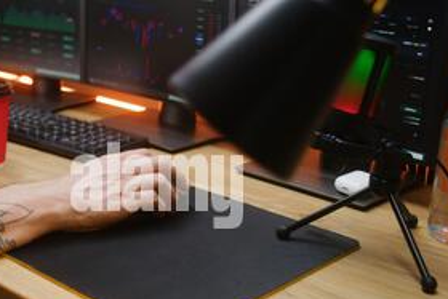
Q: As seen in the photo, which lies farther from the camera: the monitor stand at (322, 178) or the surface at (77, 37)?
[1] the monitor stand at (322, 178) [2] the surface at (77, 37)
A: 2
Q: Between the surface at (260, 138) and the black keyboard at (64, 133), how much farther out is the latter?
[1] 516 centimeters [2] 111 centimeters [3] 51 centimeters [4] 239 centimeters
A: 3
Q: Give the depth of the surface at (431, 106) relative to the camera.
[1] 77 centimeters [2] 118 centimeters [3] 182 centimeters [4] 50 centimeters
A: 2
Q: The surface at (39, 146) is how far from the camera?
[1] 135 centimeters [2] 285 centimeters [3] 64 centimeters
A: 1
